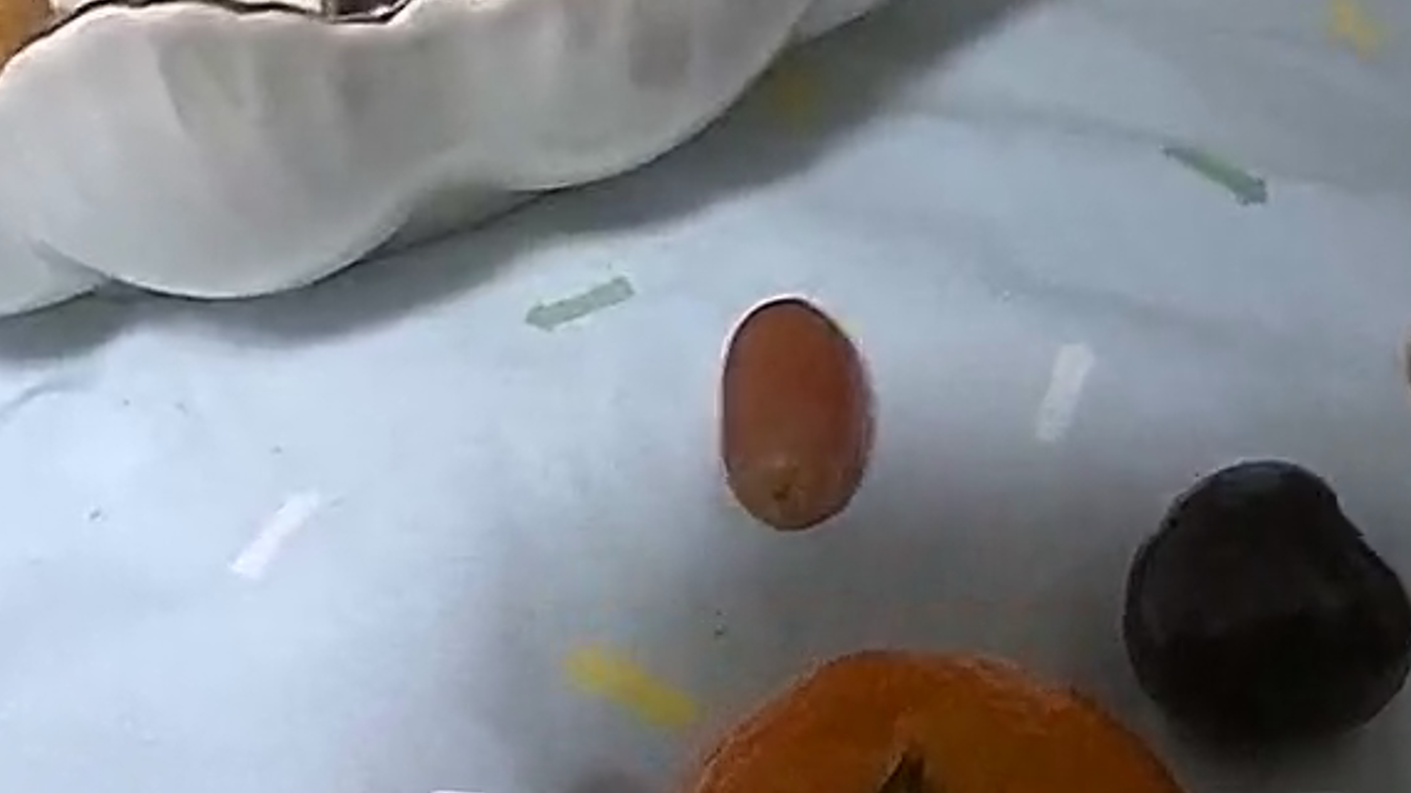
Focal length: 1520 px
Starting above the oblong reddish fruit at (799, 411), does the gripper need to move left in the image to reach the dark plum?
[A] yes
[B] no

[B]

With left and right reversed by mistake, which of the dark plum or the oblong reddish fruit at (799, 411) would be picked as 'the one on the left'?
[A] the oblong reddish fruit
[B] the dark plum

[B]

